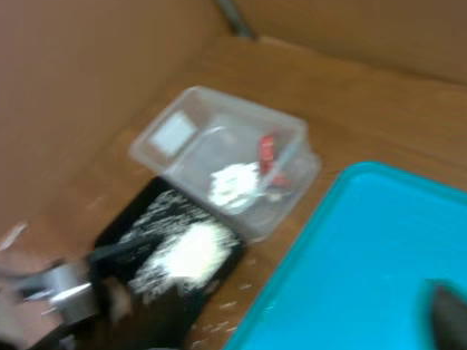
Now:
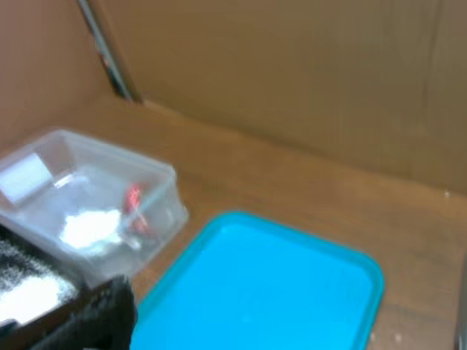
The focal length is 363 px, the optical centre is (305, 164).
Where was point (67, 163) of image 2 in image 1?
[205, 116]
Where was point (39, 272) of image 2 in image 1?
[200, 220]
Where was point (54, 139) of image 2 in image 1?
[191, 96]
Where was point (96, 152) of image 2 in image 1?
[228, 105]
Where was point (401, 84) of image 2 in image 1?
out of view
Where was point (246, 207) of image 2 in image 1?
[378, 154]
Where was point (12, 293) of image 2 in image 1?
[185, 238]
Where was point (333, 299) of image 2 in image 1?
out of view
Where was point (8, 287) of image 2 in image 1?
[180, 232]
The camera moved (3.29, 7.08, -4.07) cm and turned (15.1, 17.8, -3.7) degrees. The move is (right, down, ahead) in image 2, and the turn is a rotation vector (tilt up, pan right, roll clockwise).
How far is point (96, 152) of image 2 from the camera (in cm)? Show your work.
In image 1: (228, 105)
Lens distortion: small
Without the rotation = (228, 105) rotated by (-15.1, -17.8, 3.7) degrees = (100, 191)
Parallax in y = 191 - 152 = 39 px
Pixels from centre = 191 - 164 = 27 px
Depth = (focal length * move down - pixels from centre * move ahead) / parallax = (363 * 7.08 - 27 * (-4.07)) / 39 = (2570.04 - (-109.89)) / 39 = 2679.93 / 39 = 68.7 cm
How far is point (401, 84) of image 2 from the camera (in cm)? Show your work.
In image 1: out of view, so can't triangulate
Depth ~ 58.3 cm
